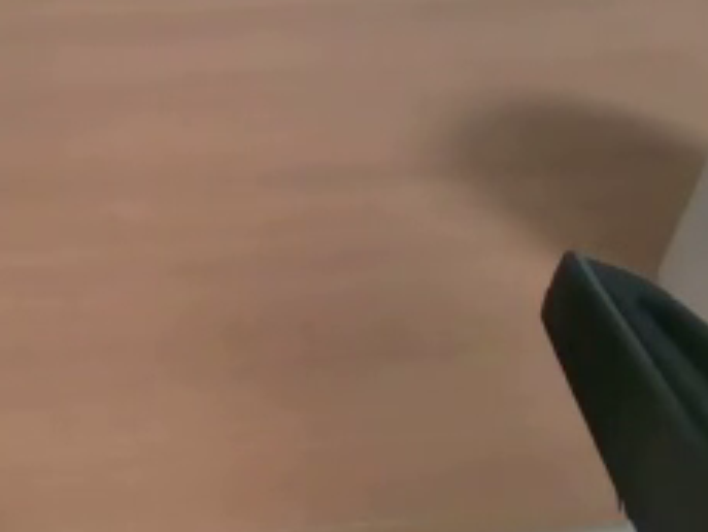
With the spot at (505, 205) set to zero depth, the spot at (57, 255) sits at -98 millimeters.
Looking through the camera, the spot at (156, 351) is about 453 millimeters away.
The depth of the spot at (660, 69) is 777 millimeters.
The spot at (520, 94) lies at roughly 717 millimeters from the camera.
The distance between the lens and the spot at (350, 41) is 763 millimeters.
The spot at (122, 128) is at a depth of 617 millimeters.
